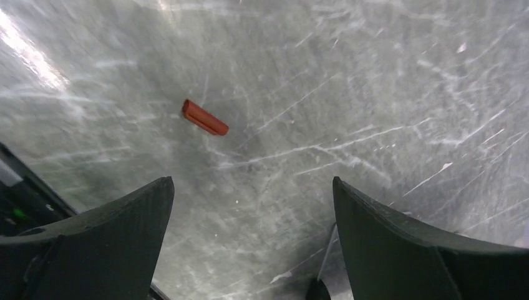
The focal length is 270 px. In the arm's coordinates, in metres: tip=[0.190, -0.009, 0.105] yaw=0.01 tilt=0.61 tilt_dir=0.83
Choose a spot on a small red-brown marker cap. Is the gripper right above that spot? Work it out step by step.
Small red-brown marker cap: at (205, 118)
Spot straight below the gripper: (209, 128)
Gap right in the image ≈ -0.002 m
Gap up in the image ≈ 0.009 m
Image right, in the arm's axes = (cos(yaw), sin(yaw)) = (cos(0.01), sin(0.01)) = (1.000, 0.010)
Image up, in the arm's axes = (-sin(yaw), cos(yaw)) = (-0.010, 1.000)
Move = gap right × image right + gap up × image up = -0.002 × (1.000, 0.010) + 0.009 × (-0.010, 1.000) = (-0.002, 0.009) m
Goal = tip + move = (0.190, -0.009) + (-0.002, 0.009) = (0.188, 0.000) m
Distance to move = √((-0.002)² + 0.009²) = 0.009 m
Lined up (within 0.02 m)? 0.009 < 0.02, so yes
